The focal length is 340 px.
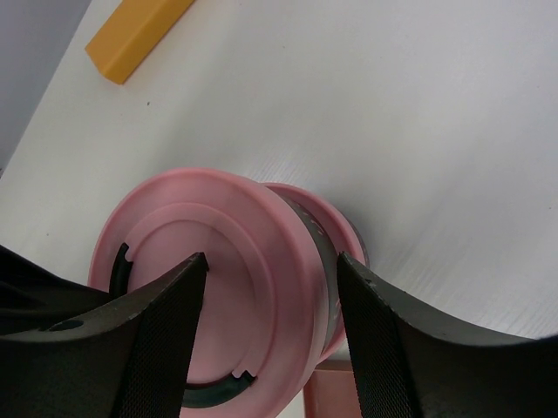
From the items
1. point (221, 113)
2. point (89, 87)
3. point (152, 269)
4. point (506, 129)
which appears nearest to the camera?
point (152, 269)

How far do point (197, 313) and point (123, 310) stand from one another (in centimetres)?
4.7

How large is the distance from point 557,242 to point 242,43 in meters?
0.30

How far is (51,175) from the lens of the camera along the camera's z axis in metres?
0.41

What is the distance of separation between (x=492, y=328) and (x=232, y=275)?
195mm

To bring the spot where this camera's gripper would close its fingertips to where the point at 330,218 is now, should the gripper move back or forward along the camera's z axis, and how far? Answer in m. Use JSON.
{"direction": "forward", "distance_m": 0.057}

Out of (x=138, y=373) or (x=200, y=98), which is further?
(x=200, y=98)

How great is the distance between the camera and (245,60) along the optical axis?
32.2 cm

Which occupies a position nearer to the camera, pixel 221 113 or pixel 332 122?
pixel 332 122

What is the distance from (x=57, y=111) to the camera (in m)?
0.42

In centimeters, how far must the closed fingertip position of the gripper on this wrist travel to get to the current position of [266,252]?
1.3

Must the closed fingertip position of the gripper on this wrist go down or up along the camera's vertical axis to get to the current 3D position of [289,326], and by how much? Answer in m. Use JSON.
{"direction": "down", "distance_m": 0.024}

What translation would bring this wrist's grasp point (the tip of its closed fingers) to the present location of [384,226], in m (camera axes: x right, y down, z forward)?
(0.086, -0.009, 0.115)

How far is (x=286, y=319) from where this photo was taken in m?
0.13

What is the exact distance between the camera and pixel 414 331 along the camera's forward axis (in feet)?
0.23

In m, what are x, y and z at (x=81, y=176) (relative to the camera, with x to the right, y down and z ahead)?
(-0.229, -0.041, 0.392)

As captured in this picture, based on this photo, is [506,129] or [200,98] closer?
[506,129]

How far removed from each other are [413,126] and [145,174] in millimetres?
263

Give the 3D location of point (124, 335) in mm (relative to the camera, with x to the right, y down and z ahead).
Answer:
(-31, 25, 69)

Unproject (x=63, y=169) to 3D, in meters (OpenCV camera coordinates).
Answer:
(-0.258, -0.051, 0.405)

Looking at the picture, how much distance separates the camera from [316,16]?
0.30 m

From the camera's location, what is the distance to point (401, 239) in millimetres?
259

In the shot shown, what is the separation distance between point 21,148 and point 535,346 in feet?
1.80

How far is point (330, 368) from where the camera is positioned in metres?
0.26

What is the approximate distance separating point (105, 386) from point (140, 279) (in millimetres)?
109

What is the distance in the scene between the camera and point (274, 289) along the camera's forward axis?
0.13m

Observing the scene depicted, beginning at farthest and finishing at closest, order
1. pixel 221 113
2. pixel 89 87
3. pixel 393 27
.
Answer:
pixel 89 87 > pixel 221 113 > pixel 393 27
